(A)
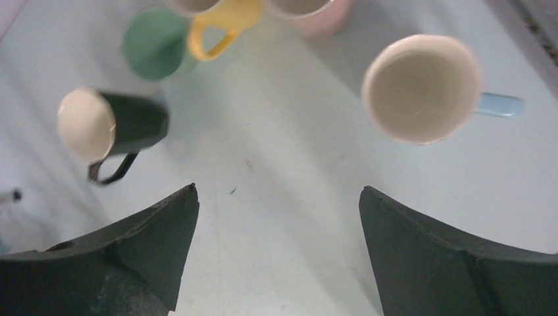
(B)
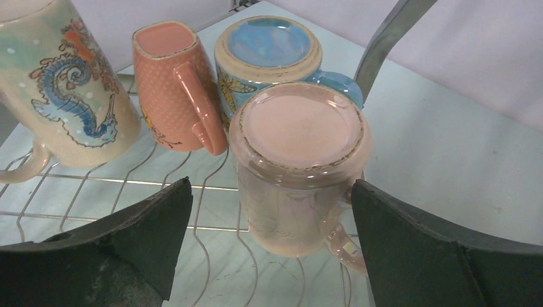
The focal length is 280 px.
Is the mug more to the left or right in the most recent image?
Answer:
left
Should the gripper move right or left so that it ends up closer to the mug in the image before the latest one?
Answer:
right
